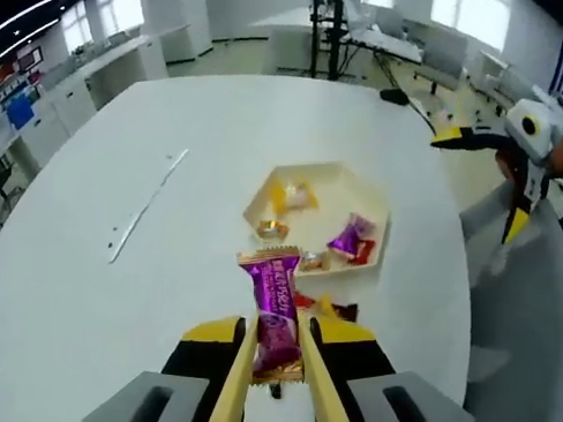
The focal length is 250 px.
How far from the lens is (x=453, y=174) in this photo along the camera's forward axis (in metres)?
1.531

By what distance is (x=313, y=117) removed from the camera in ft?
1.867

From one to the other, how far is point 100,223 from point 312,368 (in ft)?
1.591

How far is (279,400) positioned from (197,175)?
15.89 inches

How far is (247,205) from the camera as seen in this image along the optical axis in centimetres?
35.5

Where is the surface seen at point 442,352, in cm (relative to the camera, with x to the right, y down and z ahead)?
(22.1, 19.0, 23.6)

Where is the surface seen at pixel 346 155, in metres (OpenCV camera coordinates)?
(0.133, -0.114, 0.475)

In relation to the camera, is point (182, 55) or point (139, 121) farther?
point (182, 55)

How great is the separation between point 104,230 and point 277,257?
0.403 meters

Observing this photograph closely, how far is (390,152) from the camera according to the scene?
48.1 cm

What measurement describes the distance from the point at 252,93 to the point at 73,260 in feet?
2.085

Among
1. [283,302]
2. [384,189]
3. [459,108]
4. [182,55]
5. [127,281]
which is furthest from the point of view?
[182,55]

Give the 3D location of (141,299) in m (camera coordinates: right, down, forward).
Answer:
(-0.205, 0.129, 0.299)

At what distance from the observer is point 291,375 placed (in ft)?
0.357

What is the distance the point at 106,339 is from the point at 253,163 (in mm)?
408

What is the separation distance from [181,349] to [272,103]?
2.123 ft

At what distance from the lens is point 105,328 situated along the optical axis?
264 mm

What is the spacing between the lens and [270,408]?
215 mm

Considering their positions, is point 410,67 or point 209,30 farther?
point 209,30

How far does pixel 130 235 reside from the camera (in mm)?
368

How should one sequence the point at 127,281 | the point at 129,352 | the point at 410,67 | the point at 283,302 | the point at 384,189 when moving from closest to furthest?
the point at 283,302
the point at 129,352
the point at 127,281
the point at 384,189
the point at 410,67

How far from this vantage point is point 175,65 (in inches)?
131.18
